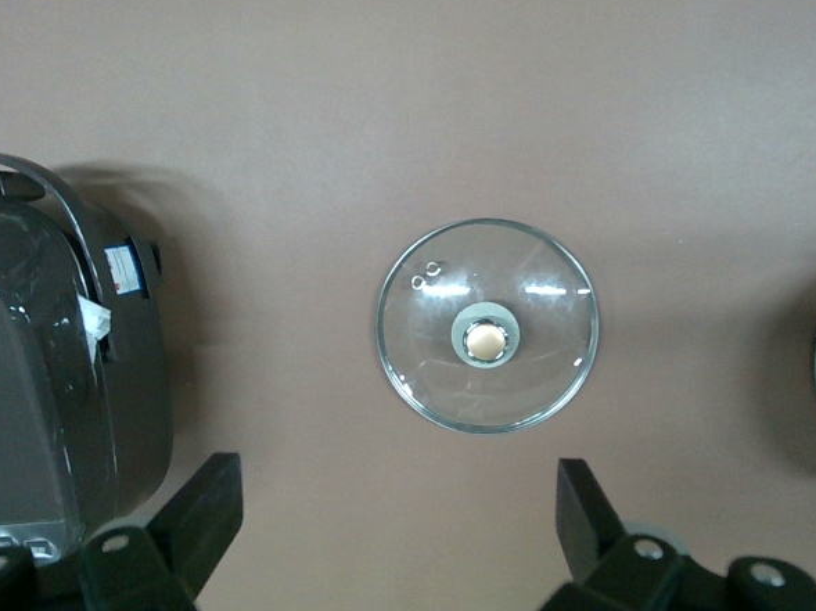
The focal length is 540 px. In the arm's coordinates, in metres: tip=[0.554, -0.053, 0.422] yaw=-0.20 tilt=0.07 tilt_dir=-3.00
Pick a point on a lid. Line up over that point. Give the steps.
Lid: at (489, 309)
Spot straight below the gripper: (448, 299)
Error right in the picture ≈ 0.043 m
Error up in the picture ≈ -0.008 m
Picture right, in the arm's axes = (cos(yaw), sin(yaw)) = (cos(-0.20), sin(-0.20)) = (0.980, -0.199)
Picture up, in the arm's axes = (-sin(yaw), cos(yaw)) = (0.199, 0.980)
Move = error right × picture right + error up × picture up = 0.043 × (0.980, -0.199) + (-0.008) × (0.199, 0.980) = (0.041, -0.016) m
Target = tip + move = (0.554, -0.053) + (0.041, -0.016) = (0.595, -0.069) m
Length of the move = √(0.041² + (-0.016)²) = 0.044 m
Lined up already (within 0.02 m)? 0.044 ≥ 0.02, so no
